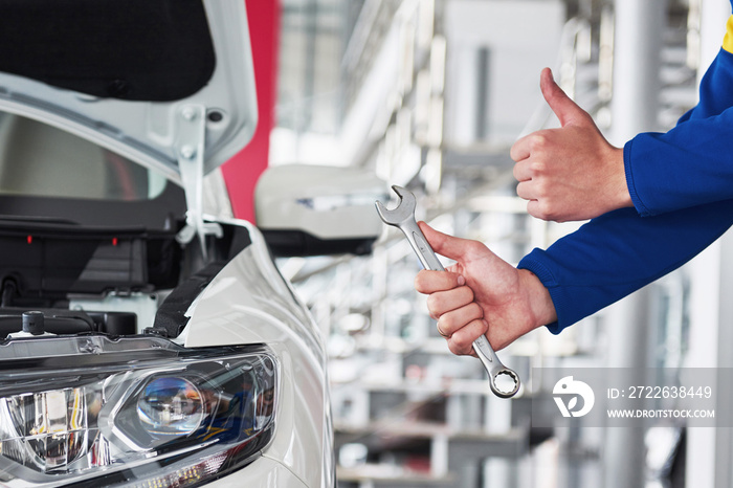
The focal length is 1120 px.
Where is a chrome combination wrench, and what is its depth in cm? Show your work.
Location: (435, 265)
Endpoints: (393, 187), (512, 395)
Size in pixels = sqrt((512 - 393)^2 + (395 - 187)^2) = 240 px
True size ≈ 25.8 cm
Depth = focal length * true size / size in pixels = 1120 * 25.8 / 240 = 120.4 cm
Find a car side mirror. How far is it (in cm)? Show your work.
Location: (318, 209)
Endpoints: (254, 207), (387, 200)
Size in pixels = sqrt((387 - 254)^2 + (207 - 200)^2) = 133 px
True size ≈ 19.1 cm
Depth = focal length * true size / size in pixels = 1120 * 19.1 / 133 = 160.8 cm
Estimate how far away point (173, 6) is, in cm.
143.8
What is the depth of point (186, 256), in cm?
156.9
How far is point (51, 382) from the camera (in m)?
0.995
